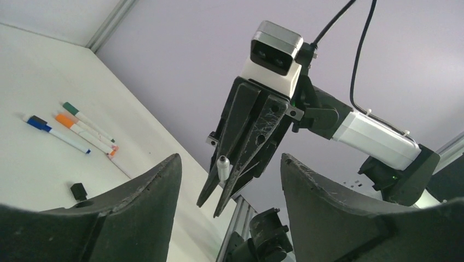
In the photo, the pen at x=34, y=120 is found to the left of the gripper.
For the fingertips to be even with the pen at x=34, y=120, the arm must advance 178 millimeters.
